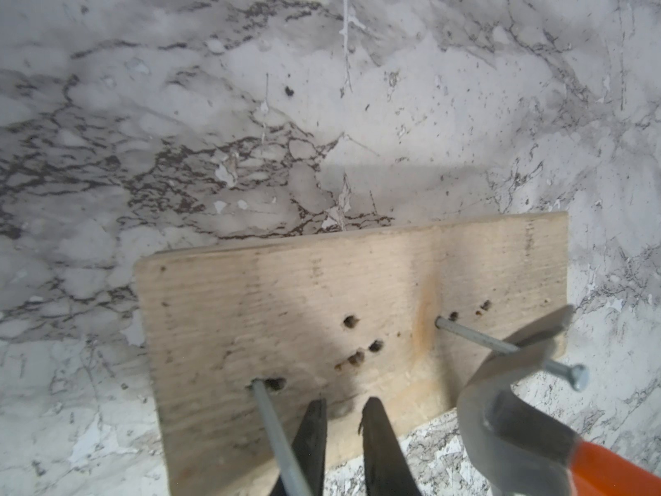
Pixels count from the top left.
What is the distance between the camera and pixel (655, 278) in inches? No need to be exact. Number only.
11
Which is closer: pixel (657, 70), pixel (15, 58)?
pixel (15, 58)
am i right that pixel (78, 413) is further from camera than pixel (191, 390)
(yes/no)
Yes.
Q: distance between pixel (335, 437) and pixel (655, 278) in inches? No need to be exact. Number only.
16
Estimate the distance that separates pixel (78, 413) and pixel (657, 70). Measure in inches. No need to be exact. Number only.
18
